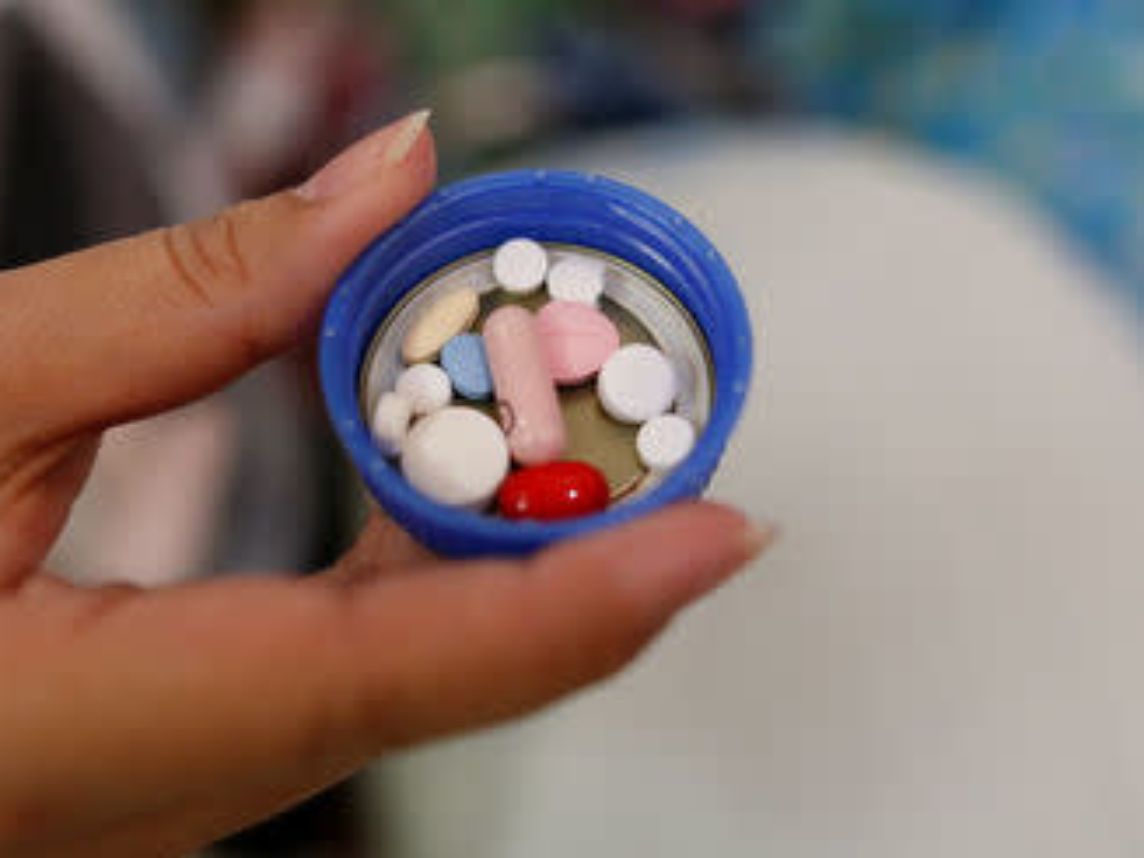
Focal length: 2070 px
I'd like the distance from the camera to the pill near x=523, y=386. Report lengths in cm. Tell me briefly.
25.2cm from the camera.

Compute the real length of the red capsule near x=554, y=492. Report lengths in cm. Tell me briefly.
Approximately 1.3cm.

I'm curious how long the pill near x=523, y=386 is. Report lengths in cm. Tell me briefly.
I make the pill near x=523, y=386 about 1.9cm.

is the pill near x=523, y=386 thinner than 2cm across
Yes or no?
yes

What's the actual width across the red capsule near x=554, y=492? Report lengths in cm. Tell me briefly.
Just about 0.7cm.

